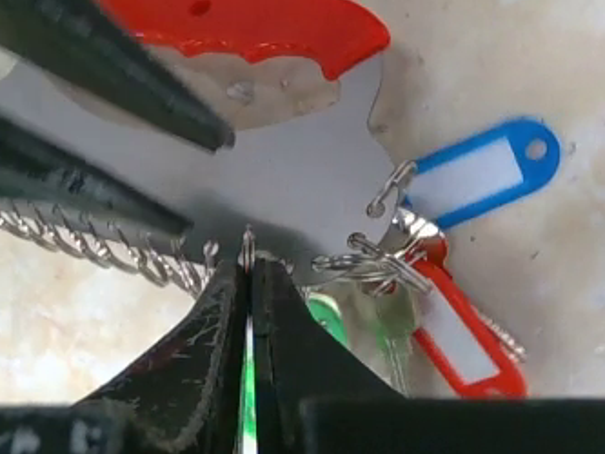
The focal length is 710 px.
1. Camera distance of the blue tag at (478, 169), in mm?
roughly 198mm
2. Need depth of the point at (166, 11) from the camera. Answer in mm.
roughly 196mm
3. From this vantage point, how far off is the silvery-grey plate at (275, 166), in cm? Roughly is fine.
roughly 17cm
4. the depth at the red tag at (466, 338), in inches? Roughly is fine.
roughly 7in
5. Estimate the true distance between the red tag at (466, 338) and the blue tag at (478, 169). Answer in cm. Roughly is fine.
roughly 5cm
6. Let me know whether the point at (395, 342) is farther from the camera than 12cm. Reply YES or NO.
YES
